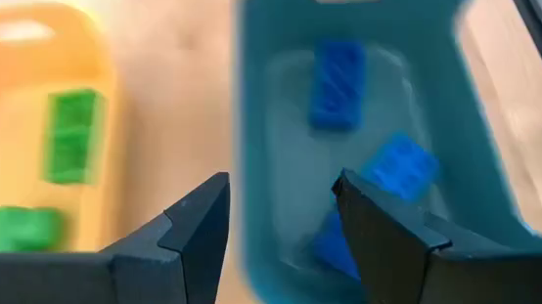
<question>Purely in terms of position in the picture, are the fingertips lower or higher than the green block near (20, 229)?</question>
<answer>In the picture, the fingertips appear higher than the green block near (20, 229).</answer>
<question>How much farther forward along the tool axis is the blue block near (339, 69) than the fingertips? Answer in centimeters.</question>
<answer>The blue block near (339, 69): 13.7cm.</answer>
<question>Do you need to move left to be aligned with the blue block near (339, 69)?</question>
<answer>no</answer>
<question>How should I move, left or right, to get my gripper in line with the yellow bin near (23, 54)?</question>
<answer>That's left.</answer>
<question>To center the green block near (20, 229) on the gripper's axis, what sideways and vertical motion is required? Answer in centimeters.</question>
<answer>Move 15.7cm to the left and 6.7cm down.</answer>
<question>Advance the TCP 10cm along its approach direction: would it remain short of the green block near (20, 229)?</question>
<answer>no</answer>
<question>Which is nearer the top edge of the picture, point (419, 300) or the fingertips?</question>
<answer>The fingertips are nearer the top of the picture than point (419, 300).</answer>
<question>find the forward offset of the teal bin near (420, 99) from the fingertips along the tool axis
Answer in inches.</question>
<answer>Estimated 5.2in.</answer>
